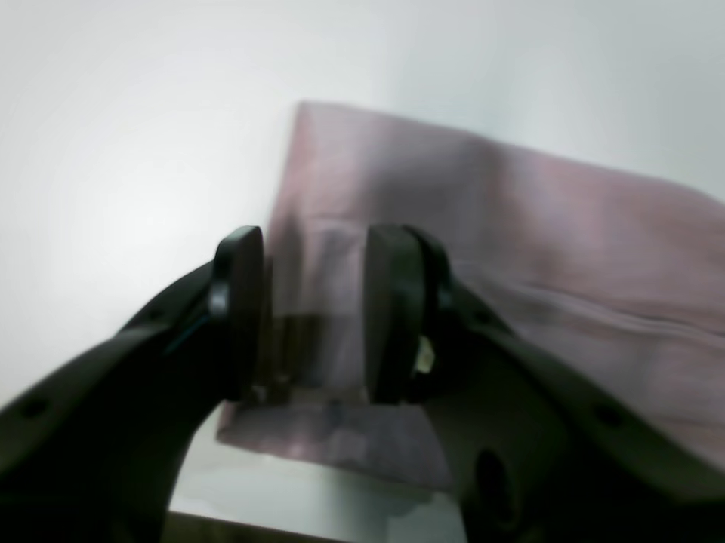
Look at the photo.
Query: I need to know if the point at (418, 207) is closer than 82 millimeters to the camera. Return a boolean.
Result: false
Query: Distance between the point at (212, 228) and the flat T-shirt seen at (555, 241) please
Report lengths in millimetres.
Result: 139 millimeters
Query: How far into the scene is the point at (292, 410), counting from the camera, in millimetres?
Result: 160 millimeters
Query: Give me the range from the camera to the flat T-shirt seen at (555, 241). Report lengths in millimetres.
Result: 176 millimeters
Query: what depth is the point at (548, 46) at
Report lengths in millimetres.
Result: 179 millimeters
Query: i need the depth for the point at (439, 92)
Report lengths in millimetres.
Result: 173 millimeters
